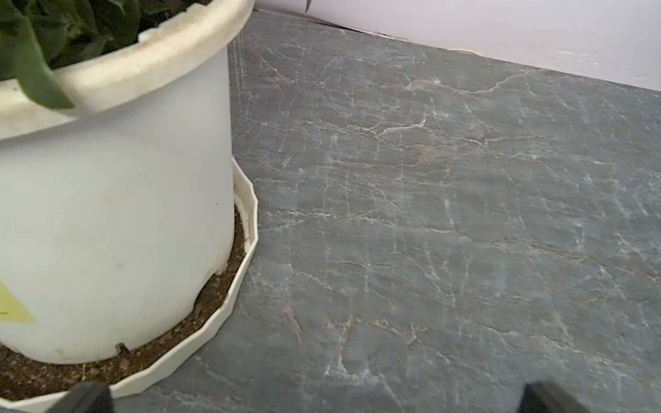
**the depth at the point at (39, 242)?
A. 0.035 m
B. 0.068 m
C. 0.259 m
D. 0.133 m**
D.

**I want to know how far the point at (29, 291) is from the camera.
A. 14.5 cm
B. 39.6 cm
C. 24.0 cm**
A.

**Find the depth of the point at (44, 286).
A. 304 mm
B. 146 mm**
B.

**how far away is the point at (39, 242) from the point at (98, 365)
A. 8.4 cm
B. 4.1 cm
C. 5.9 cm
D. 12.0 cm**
A.

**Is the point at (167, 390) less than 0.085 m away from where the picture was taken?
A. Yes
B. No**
B.

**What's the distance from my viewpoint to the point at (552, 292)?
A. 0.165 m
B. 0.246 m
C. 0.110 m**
B.

